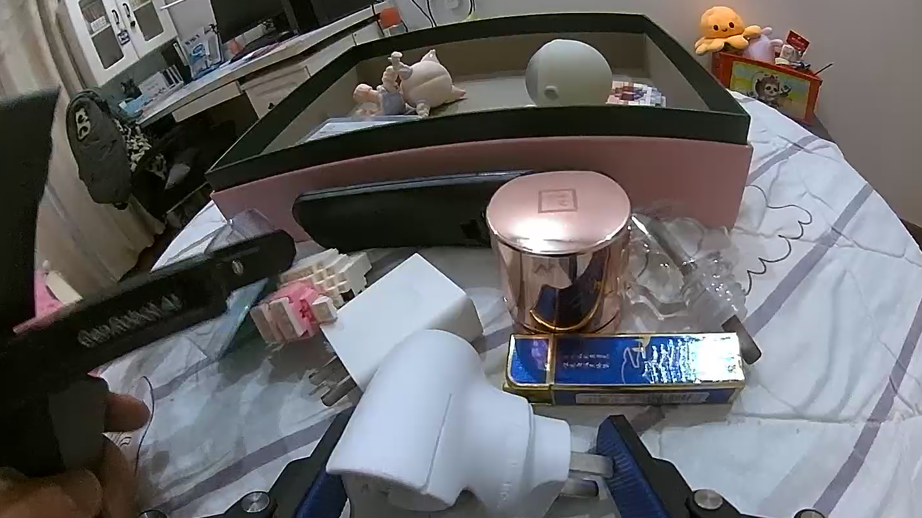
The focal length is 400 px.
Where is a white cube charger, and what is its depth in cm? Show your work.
Position in the image: (400, 316)
Opposite edges: (346, 367), (459, 286)
Apparent size = √((459 − 346)² + (367 − 286)²) = 139 px
Physical size ≈ 4.8 cm
Depth = focal length × physical size ÷ apparent size = 400 × 4.8 ÷ 139 = 13.8 cm
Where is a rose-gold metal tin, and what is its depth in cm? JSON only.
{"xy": [556, 252], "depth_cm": 10.6}
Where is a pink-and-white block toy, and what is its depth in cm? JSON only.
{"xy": [303, 296], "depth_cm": 14.4}
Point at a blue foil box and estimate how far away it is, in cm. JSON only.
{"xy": [623, 369], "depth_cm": 11.8}
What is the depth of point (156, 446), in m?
0.139
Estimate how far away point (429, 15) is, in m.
1.120
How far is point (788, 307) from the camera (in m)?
0.127
